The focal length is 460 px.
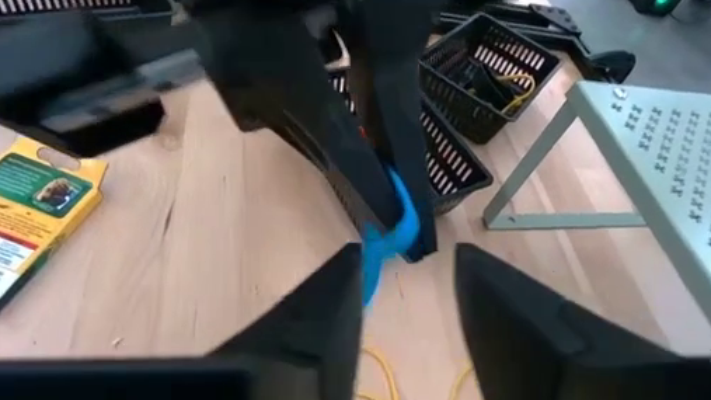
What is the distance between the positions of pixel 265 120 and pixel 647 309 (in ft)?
1.20

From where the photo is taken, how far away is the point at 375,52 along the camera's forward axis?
12.6 centimetres

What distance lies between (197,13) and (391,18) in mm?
53

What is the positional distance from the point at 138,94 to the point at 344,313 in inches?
4.00

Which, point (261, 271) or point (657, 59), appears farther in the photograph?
point (657, 59)

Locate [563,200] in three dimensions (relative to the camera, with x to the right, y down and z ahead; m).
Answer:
(0.199, 0.000, 0.430)

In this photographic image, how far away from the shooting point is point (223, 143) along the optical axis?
384 mm

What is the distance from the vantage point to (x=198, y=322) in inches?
11.45

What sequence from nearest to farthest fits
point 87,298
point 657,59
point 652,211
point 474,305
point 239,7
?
point 474,305 < point 239,7 < point 652,211 < point 87,298 < point 657,59

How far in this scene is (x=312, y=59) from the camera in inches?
4.81

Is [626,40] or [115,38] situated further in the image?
[626,40]

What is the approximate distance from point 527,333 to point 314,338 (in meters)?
0.03

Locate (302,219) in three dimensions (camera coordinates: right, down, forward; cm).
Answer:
(-4.1, 1.5, 35.4)

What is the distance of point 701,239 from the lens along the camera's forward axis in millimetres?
209

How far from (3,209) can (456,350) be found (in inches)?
12.23

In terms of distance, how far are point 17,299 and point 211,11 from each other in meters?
0.25

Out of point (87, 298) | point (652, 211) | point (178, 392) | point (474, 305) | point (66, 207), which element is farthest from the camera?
point (66, 207)

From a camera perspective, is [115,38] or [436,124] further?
[436,124]

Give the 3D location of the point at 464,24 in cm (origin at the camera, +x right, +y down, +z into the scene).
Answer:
(11.9, -19.1, 48.4)

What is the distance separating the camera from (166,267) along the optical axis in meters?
0.31

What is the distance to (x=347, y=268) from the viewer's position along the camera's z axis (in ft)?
0.29

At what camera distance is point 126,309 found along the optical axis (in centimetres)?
28.6

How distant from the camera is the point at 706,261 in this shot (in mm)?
200
